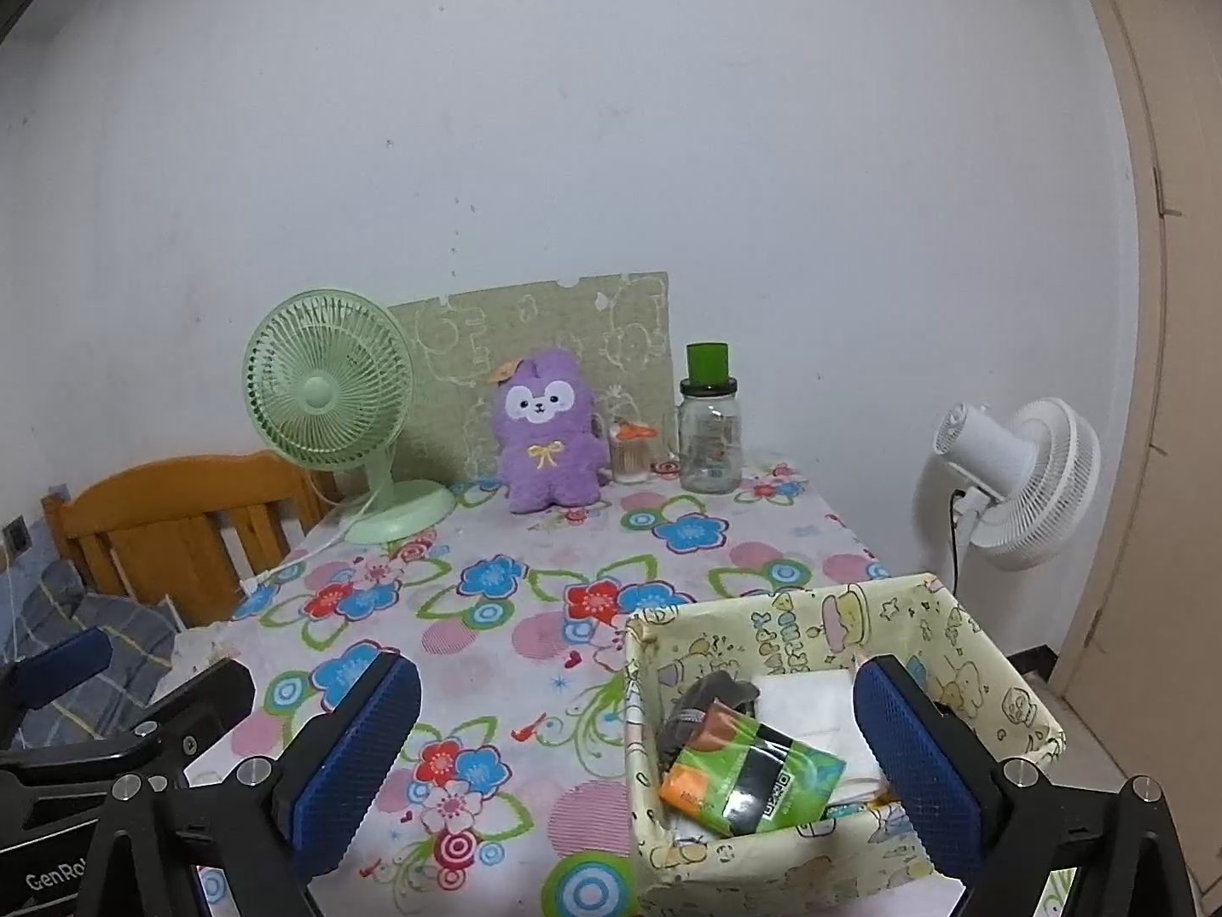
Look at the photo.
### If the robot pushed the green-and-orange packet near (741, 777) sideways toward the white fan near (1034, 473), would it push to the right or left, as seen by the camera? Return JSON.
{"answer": "right"}

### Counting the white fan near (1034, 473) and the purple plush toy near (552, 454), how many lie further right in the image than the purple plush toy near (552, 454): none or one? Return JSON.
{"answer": "one"}

